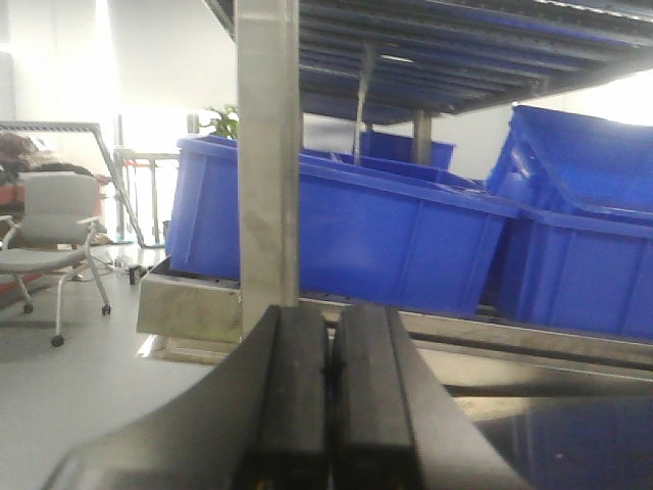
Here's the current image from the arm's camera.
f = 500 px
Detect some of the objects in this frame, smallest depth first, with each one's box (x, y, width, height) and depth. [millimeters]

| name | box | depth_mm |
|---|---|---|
| blue plastic bin | [496, 210, 157, 128] | 645 |
| blue plastic bin | [168, 139, 349, 175] | 665 |
| blue plastic bin | [486, 106, 167, 117] | 942 |

